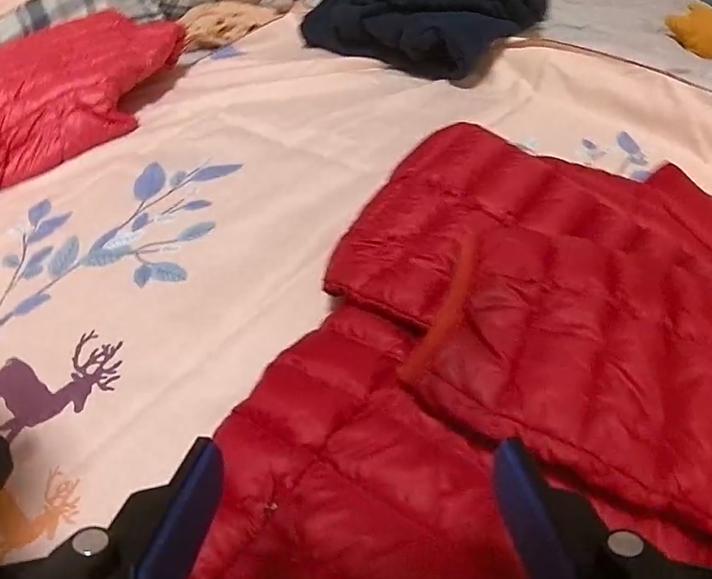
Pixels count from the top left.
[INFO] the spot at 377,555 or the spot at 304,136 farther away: The spot at 304,136
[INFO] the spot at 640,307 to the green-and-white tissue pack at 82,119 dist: Not visible
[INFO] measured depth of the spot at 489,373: 187 millimeters
